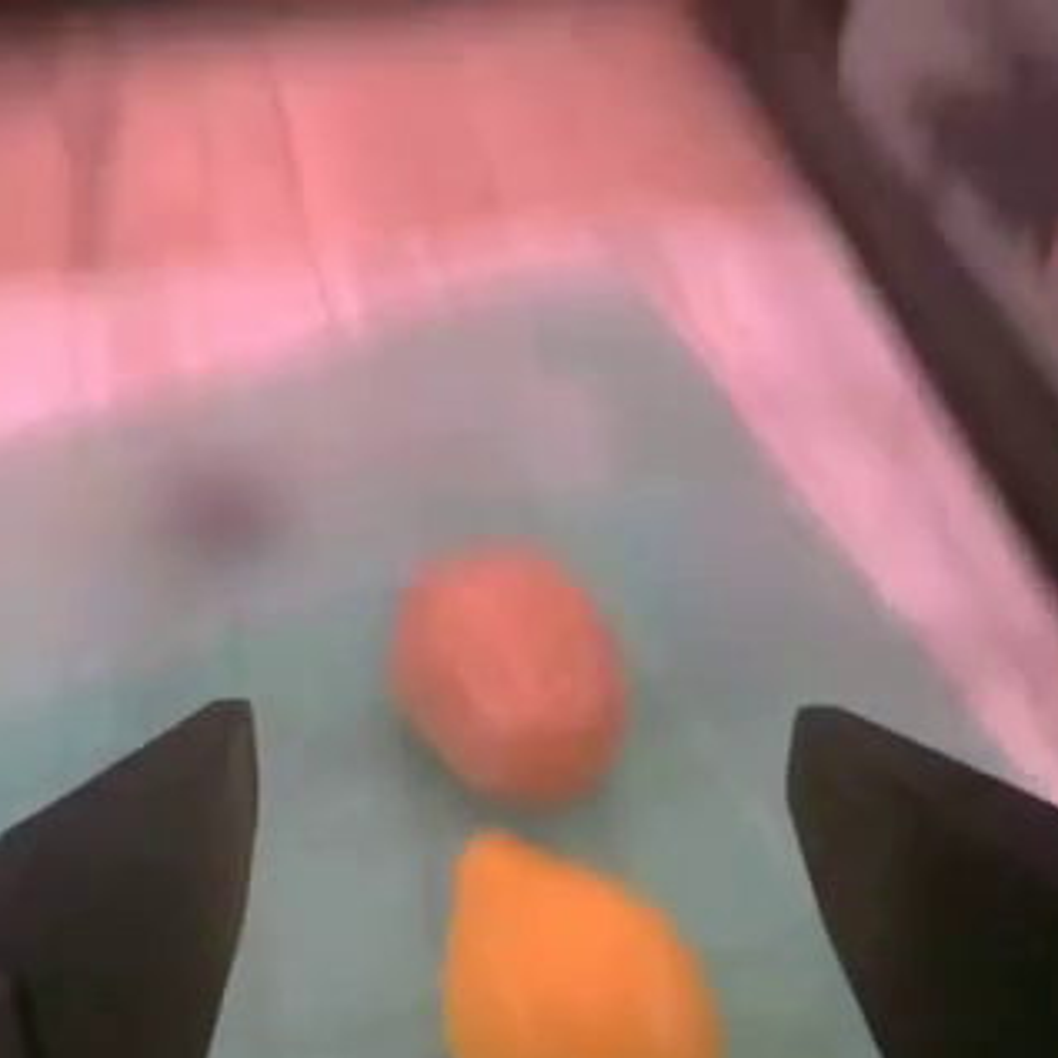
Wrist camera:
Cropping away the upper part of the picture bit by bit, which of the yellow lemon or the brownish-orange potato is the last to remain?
the yellow lemon
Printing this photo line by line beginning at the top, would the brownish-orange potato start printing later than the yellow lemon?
no
